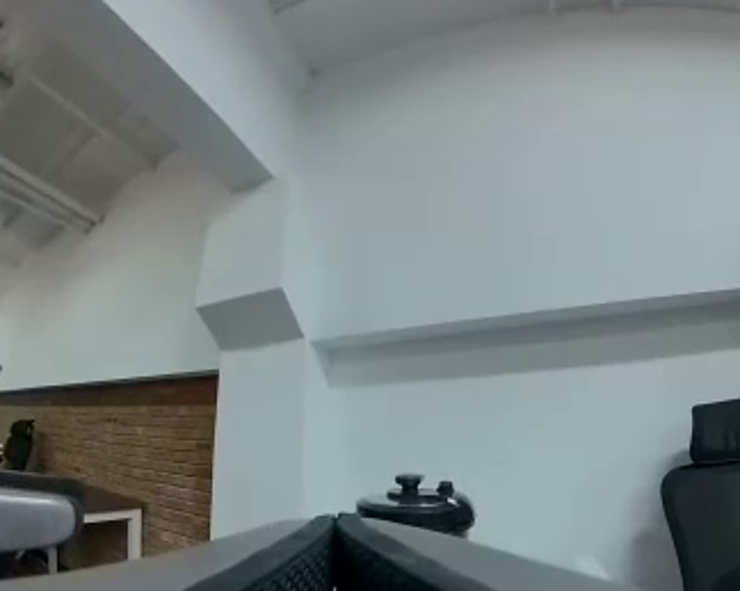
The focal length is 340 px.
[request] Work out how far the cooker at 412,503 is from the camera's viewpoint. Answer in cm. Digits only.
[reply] 61.3
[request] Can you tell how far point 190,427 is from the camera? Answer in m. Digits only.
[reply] 1.398
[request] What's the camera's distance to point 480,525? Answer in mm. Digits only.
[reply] 902
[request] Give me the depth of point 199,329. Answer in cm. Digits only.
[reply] 142.0
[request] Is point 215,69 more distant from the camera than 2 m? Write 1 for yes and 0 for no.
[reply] 0
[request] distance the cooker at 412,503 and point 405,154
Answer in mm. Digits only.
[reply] 1209
